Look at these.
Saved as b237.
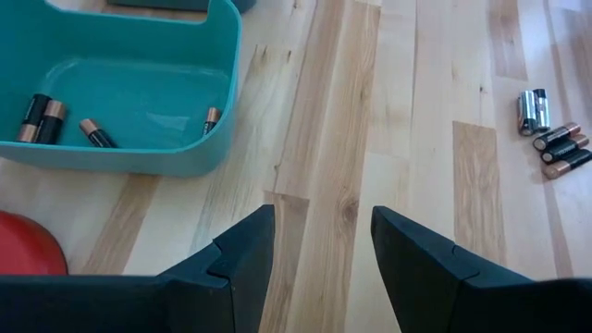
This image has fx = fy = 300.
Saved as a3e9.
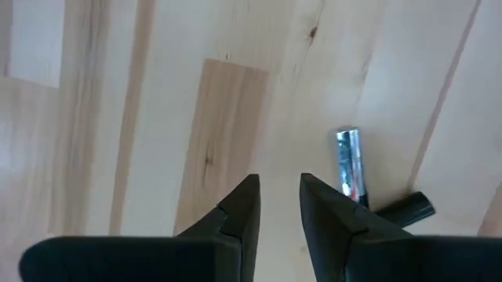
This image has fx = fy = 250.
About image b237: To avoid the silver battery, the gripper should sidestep left.
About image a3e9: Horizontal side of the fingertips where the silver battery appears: right
